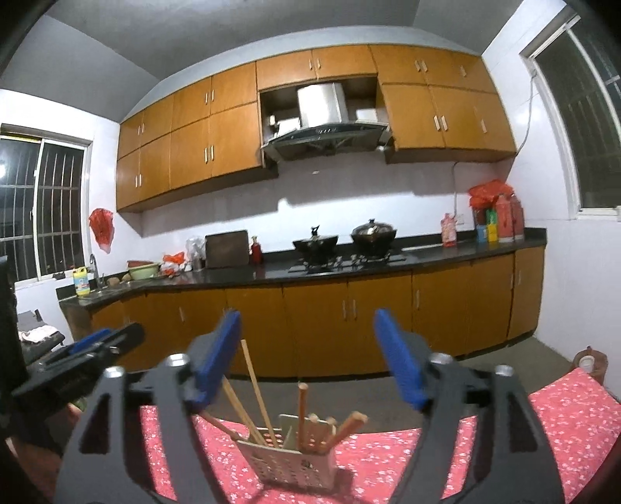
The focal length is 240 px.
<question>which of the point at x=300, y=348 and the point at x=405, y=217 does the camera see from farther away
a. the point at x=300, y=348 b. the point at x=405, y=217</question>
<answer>b.</answer>
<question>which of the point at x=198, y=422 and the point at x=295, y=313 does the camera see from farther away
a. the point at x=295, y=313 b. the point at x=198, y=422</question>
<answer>a.</answer>
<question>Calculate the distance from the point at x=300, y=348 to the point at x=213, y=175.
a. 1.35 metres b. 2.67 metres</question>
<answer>a.</answer>
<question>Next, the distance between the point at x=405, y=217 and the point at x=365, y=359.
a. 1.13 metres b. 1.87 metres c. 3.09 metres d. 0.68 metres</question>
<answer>a.</answer>
